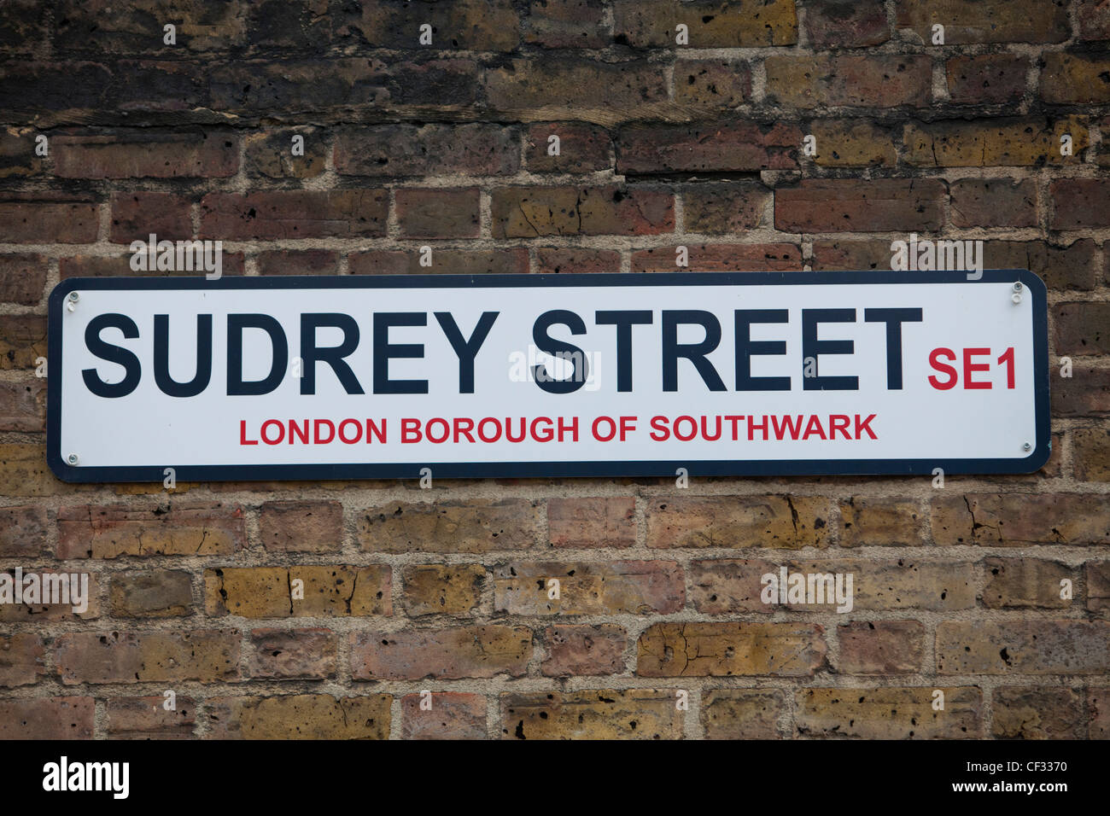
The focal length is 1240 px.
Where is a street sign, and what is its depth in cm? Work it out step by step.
Position in the image: (545, 379)
Edge pixels: (55, 379), (1042, 371)
Span in pixels = √((1042 − 55)² + (379 − 371)²) = 987 px
True span ≈ 115.5 cm
Depth = focal length × true span / span in pixels = 1240 × 115.5 / 987 = 145.1 cm
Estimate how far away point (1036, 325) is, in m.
1.447
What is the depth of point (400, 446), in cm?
144.4
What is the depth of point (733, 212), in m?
1.472
